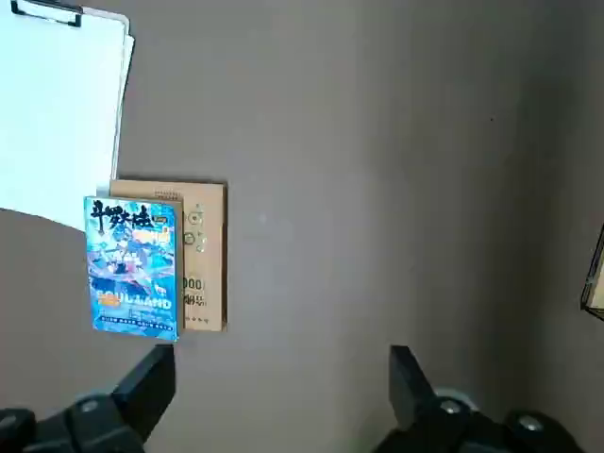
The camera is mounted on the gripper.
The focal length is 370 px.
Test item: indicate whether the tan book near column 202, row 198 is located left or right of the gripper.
I'd say left.

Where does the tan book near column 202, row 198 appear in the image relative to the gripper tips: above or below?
The tan book near column 202, row 198 appears above the gripper tips in the image.

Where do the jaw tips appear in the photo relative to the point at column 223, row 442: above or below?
The jaw tips appear above the point at column 223, row 442 in the photo.

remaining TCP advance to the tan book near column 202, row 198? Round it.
Roughly 38 centimeters ahead of the tips.

